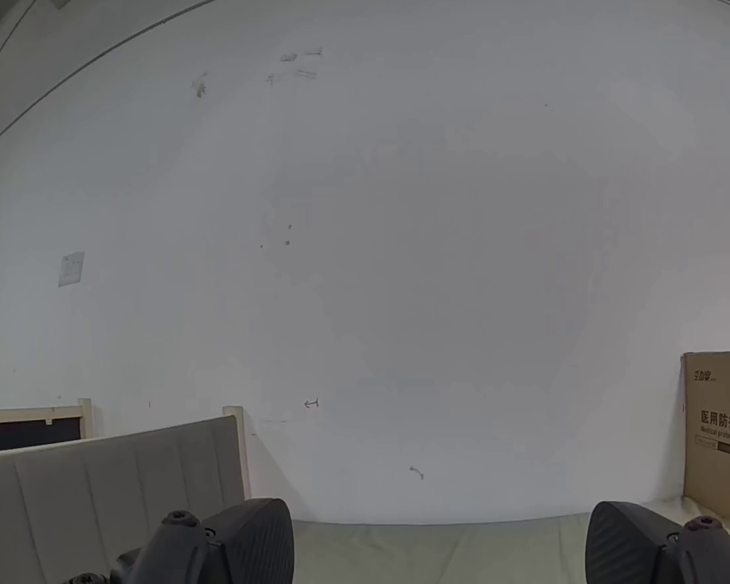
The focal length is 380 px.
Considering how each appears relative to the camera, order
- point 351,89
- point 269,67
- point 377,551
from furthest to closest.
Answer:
point 269,67 > point 351,89 > point 377,551

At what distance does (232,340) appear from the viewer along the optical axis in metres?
1.311

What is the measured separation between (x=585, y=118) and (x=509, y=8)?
0.724 meters

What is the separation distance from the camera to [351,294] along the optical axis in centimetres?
123.7

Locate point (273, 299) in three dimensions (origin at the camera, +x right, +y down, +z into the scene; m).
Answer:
(-0.318, 0.023, 1.301)

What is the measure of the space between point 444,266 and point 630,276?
0.632m

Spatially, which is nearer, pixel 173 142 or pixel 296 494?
pixel 296 494

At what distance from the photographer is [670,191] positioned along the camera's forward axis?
103.9 cm

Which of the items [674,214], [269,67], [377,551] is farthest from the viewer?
[269,67]

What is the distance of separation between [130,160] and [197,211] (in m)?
0.662

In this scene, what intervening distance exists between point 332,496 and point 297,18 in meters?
2.130

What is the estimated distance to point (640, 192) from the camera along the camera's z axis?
3.506 feet

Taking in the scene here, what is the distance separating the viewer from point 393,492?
3.527 ft

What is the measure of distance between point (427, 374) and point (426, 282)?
0.289 metres

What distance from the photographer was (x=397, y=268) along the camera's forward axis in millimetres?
1218

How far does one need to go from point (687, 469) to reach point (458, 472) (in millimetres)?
809

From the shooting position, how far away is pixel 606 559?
0.224ft

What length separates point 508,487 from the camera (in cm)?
99.3

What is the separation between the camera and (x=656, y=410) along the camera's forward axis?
921 millimetres

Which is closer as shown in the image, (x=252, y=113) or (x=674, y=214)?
(x=674, y=214)

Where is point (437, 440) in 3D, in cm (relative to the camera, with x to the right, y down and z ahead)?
(21.4, 45.5, 107.7)

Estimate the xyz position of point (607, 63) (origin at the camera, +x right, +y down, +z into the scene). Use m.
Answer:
(0.955, -1.022, 1.194)

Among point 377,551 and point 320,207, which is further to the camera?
point 320,207
